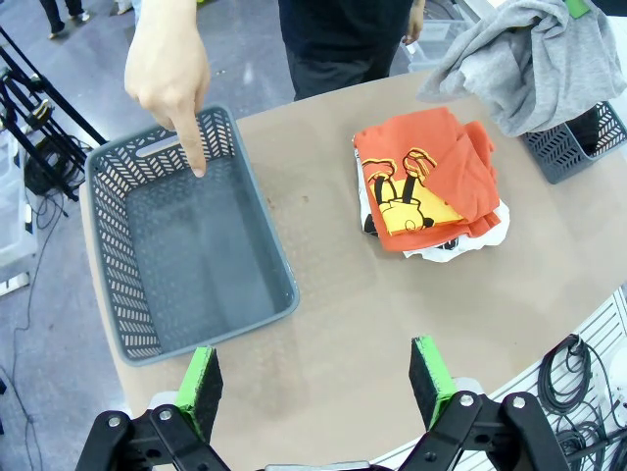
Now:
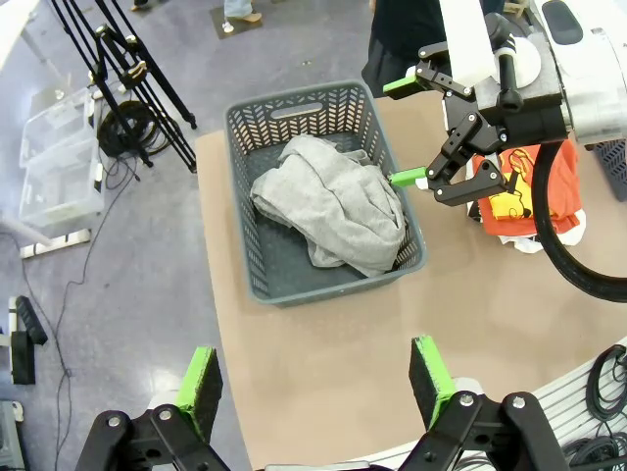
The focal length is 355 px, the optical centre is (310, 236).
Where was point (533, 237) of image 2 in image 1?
[443, 246]
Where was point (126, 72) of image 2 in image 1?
[31, 113]
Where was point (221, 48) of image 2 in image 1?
hidden
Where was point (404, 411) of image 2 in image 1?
[316, 449]
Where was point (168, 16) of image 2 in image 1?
[86, 39]
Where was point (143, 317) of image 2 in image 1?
[89, 355]
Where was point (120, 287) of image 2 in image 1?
[63, 328]
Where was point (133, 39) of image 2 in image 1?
[37, 77]
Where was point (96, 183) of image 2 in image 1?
[27, 225]
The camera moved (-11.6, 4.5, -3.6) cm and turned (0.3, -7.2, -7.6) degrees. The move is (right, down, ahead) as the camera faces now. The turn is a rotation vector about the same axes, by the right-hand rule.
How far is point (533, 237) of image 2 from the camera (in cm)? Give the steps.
In image 1: (443, 246)
Lens distortion: too large to triangulate
Estimated depth: about 51.2 cm
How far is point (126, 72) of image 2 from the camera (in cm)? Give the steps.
In image 1: (31, 113)
Lens distortion: too large to triangulate
Estimated depth: about 96.4 cm
